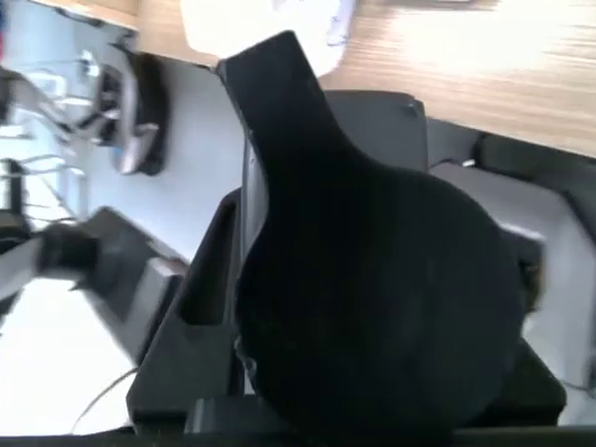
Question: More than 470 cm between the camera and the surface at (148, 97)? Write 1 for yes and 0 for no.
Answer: 0

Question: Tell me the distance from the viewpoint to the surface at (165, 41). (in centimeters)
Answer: About 72.4 cm

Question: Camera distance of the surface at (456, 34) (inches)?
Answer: About 14.9 in

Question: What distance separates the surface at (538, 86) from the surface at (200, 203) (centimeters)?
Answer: About 168.6 cm

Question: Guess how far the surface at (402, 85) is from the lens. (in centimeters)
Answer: About 41.7 cm

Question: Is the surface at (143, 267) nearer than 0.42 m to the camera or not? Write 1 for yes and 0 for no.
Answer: 0

